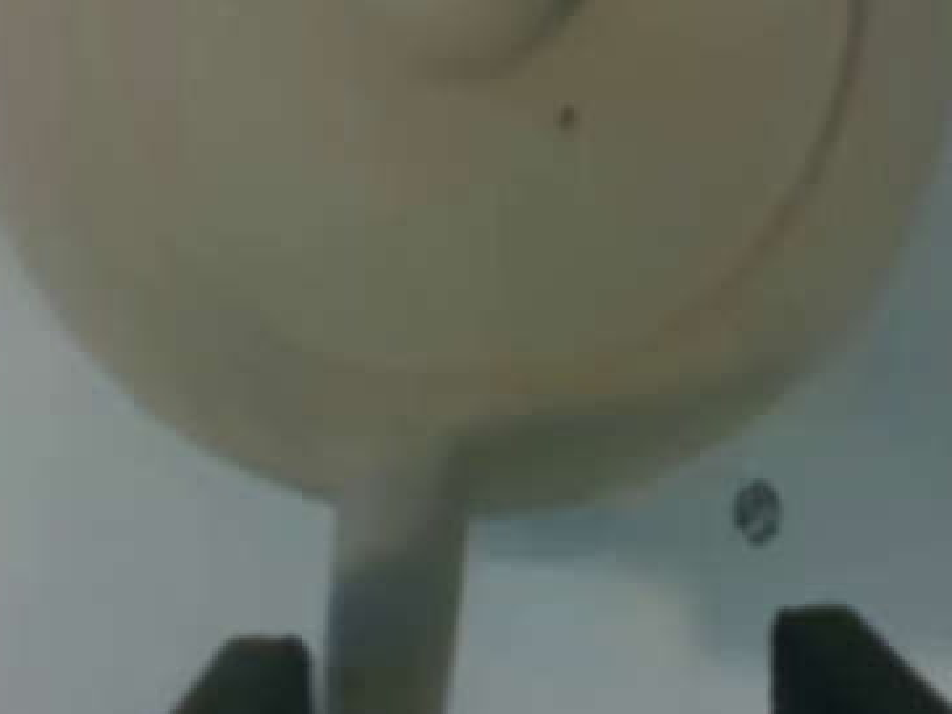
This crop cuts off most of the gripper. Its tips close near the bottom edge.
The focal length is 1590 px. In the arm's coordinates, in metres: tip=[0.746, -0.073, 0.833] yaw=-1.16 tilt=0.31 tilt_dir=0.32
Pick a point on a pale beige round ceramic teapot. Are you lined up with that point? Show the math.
Pale beige round ceramic teapot: at (460, 38)
Where the gripper would land: (461, 496)
Offset right in the picture ≈ -0.001 m
Offset up in the picture ≈ 0.053 m
Picture right, in the arm's axes = (cos(yaw), sin(yaw)) = (cos(-1.16), sin(-1.16)) = (0.399, -0.917)
Picture up, in the arm's axes = (-sin(yaw), cos(yaw)) = (0.917, 0.399)
Move = offset right × picture right + offset up × picture up = -0.001 × (0.399, -0.917) + 0.053 × (0.917, 0.399) = (0.048, 0.022) m
Target = tip + move = (0.746, -0.073) + (0.048, 0.022) = (0.794, -0.051) m
Length of the move = √(0.048² + 0.022²) = 0.053 m
Lined up (within 0.02 m)? 0.053 ≥ 0.02, so no
